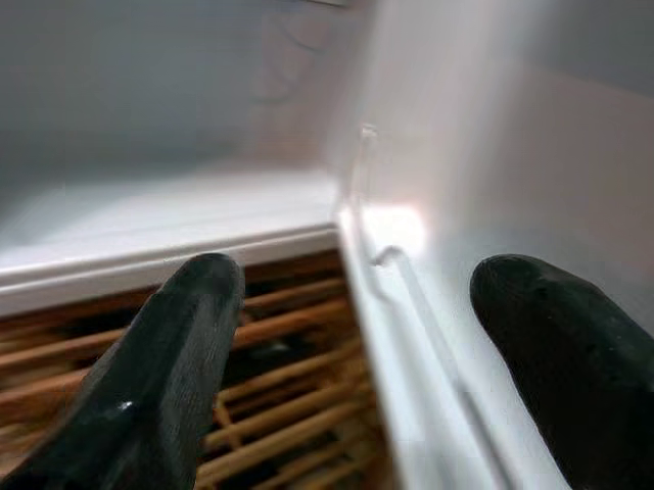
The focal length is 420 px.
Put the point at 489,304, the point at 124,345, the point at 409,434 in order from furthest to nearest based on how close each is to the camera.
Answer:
the point at 409,434 → the point at 489,304 → the point at 124,345

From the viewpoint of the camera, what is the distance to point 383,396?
0.210 metres

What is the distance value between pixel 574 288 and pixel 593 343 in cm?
1.2

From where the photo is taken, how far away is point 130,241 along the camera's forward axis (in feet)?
1.142

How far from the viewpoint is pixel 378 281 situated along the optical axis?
0.270 meters

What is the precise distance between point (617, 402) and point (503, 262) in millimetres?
37

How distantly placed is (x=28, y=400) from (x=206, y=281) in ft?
0.880

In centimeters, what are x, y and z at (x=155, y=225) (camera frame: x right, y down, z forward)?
(-15.1, -1.6, 37.4)

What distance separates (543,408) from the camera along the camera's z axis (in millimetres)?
80

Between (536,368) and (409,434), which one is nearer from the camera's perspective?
(536,368)

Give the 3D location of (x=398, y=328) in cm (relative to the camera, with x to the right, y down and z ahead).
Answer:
(4.3, 5.0, 24.2)

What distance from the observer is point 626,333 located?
6.5 cm

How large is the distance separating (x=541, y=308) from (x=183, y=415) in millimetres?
63

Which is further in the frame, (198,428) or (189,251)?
(189,251)

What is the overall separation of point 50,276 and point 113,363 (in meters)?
0.302

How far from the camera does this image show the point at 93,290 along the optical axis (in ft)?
1.068

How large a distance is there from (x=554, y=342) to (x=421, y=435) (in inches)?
5.39

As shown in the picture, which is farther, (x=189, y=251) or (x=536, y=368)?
(x=189, y=251)

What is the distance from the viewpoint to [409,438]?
0.621ft

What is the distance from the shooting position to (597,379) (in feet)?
0.213

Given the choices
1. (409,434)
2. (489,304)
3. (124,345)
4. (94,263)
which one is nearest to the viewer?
(124,345)

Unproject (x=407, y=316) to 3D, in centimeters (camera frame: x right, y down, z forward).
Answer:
(4.9, 4.4, 24.6)

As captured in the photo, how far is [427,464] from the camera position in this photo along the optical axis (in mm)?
178
